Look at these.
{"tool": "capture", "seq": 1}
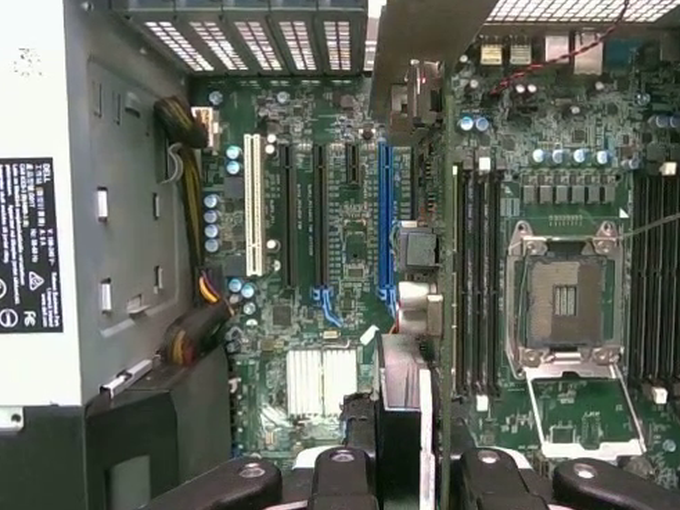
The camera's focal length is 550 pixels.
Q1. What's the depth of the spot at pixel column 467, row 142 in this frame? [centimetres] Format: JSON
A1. {"result_cm": 34.1}

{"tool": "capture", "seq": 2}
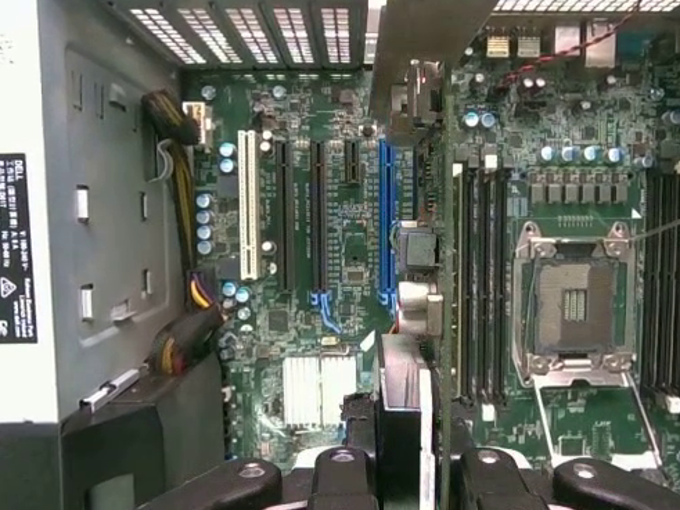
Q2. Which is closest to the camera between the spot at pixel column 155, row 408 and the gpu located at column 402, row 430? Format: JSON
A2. {"result": "gpu located at column 402, row 430"}

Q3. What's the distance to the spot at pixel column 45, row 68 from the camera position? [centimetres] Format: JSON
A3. {"result_cm": 19.0}

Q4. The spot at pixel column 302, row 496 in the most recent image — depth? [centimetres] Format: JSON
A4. {"result_cm": 10.4}

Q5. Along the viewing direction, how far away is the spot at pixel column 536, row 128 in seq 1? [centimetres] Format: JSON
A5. {"result_cm": 33.9}

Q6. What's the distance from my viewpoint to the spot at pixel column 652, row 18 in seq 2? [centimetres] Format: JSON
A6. {"result_cm": 28.7}

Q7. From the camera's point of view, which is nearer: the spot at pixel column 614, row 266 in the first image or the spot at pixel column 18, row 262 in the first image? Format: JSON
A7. {"result": "spot at pixel column 18, row 262 in the first image"}

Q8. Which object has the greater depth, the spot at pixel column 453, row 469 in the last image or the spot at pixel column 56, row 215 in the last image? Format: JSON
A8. {"result": "spot at pixel column 56, row 215 in the last image"}

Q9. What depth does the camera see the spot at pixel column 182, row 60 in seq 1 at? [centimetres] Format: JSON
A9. {"result_cm": 30.9}

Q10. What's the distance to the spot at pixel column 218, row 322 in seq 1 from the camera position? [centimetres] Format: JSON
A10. {"result_cm": 29.8}

